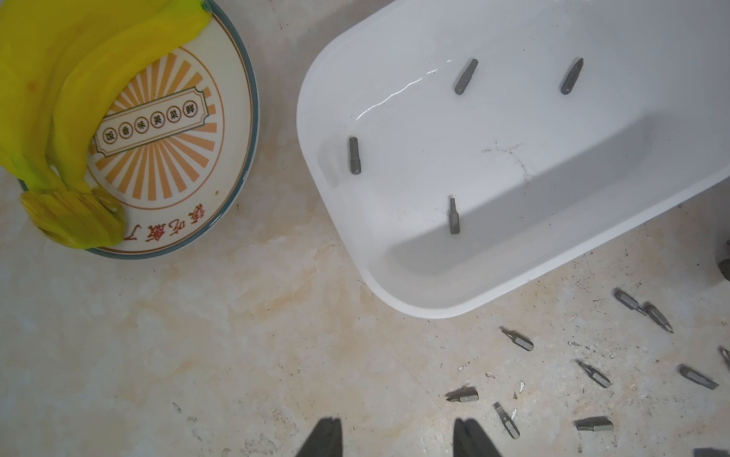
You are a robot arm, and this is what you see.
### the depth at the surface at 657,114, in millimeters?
Looks like 211 mm.

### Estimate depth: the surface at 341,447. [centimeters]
Somewhere near 9.1 cm.

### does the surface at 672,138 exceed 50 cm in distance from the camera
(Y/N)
N

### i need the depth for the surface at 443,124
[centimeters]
It's 23.1 cm away.

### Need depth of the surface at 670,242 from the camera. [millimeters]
210 mm or so.

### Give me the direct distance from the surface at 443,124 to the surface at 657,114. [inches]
Estimated: 5.9 in.

